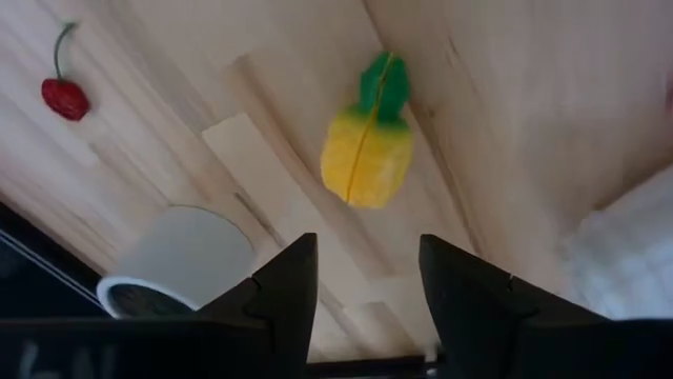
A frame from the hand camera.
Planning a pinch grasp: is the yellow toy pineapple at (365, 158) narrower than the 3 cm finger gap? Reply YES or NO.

NO

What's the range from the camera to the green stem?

19.9 cm

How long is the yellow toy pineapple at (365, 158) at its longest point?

7.7 cm

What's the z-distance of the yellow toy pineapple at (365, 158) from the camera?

17.1 cm

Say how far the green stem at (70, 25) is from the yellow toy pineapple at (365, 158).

19.2 cm

